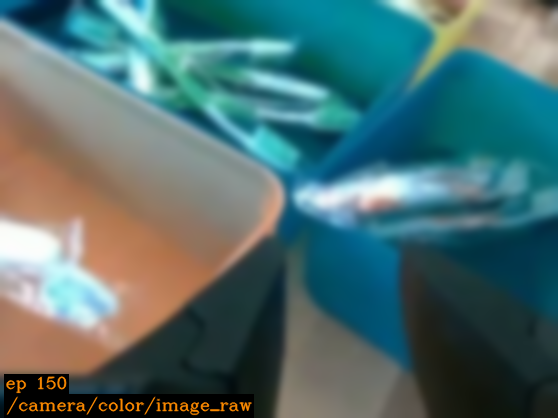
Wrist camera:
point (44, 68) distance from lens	10.4in
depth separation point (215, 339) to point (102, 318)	5.8in
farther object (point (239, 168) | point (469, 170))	Point (469, 170)
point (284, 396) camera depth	9.3in
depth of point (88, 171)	11.3in
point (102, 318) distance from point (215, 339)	6.3in
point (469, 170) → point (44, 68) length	8.2in
